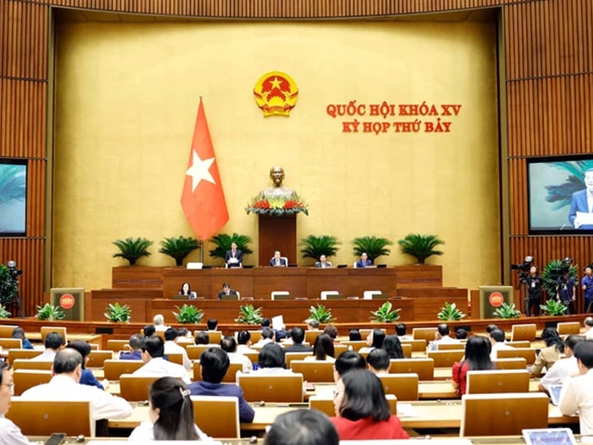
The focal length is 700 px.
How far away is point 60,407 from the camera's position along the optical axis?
324 cm

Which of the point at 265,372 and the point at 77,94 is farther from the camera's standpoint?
the point at 77,94

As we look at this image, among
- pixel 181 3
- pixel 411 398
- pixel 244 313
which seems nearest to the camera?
pixel 411 398

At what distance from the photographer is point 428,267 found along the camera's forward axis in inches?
582

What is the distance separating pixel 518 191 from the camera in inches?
594

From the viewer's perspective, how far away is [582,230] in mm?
14408

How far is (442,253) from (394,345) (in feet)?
32.7

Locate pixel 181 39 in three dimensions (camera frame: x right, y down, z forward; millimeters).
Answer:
(-2652, -4220, 15971)

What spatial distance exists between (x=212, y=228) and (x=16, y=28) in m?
5.88

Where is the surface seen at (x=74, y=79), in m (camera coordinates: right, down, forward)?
(-5.09, -3.28, 15.77)

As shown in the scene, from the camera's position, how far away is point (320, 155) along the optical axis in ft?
52.7

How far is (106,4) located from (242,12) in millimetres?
3012

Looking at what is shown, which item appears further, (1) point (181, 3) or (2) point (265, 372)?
(1) point (181, 3)

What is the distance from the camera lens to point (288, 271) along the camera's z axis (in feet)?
41.9

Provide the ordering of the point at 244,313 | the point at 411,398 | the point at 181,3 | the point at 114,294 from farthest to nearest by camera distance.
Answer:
1. the point at 181,3
2. the point at 114,294
3. the point at 244,313
4. the point at 411,398

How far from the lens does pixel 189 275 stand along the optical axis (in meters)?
12.8

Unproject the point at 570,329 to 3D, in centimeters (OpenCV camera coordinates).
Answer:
(386, 151, 994)

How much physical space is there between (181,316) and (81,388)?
23.9ft

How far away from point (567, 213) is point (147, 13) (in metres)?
10.0

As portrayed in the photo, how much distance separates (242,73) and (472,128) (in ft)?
17.9

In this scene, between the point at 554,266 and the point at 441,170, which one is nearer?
the point at 554,266

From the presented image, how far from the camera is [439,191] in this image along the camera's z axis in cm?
1611

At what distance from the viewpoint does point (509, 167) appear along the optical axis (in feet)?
49.9
